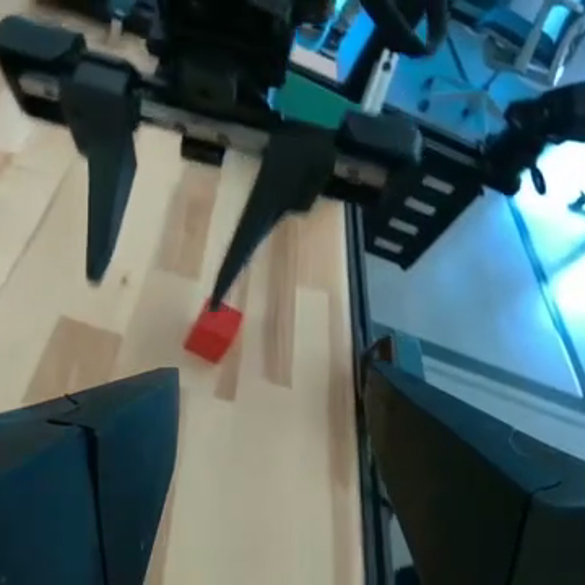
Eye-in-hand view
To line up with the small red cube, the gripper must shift left.
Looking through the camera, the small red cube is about 37.0cm away.
